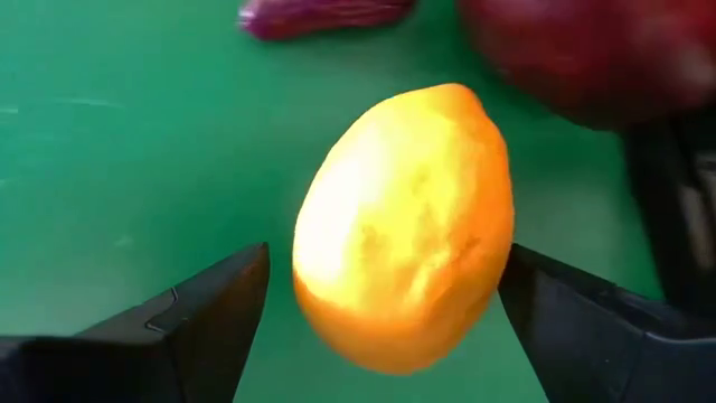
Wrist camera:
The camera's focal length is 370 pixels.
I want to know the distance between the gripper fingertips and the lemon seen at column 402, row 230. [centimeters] 3.1 centimeters.
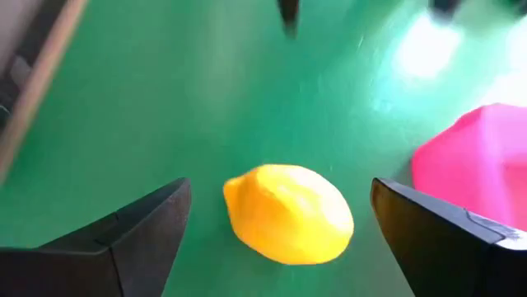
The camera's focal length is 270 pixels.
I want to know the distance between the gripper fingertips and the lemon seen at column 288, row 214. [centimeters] 1.2 centimeters.
